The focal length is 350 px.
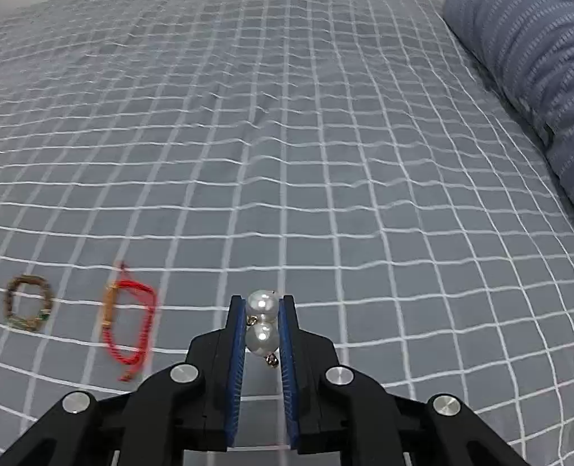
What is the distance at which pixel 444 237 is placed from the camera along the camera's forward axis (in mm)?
337

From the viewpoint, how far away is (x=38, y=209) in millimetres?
323

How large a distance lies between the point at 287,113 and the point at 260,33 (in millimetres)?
287

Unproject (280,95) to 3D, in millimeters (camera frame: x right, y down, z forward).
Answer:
(-8, -206, 492)

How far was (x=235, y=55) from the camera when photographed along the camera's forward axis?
56.6 cm

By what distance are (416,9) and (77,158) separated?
32.68 inches

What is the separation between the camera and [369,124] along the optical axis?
460mm

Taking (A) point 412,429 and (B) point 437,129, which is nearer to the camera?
(A) point 412,429

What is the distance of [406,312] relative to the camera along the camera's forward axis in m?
0.279

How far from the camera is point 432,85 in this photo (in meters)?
0.553

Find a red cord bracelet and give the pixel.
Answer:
(127, 329)

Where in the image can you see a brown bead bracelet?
(29, 303)

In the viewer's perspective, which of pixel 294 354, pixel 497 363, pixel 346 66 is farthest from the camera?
pixel 346 66

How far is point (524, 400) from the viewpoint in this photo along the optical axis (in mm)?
219

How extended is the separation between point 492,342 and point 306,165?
0.275 m

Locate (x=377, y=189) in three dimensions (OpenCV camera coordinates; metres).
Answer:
(0.102, -0.048, 0.378)

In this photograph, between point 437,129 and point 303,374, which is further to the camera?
point 437,129

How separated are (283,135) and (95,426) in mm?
412

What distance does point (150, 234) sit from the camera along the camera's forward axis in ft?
1.034
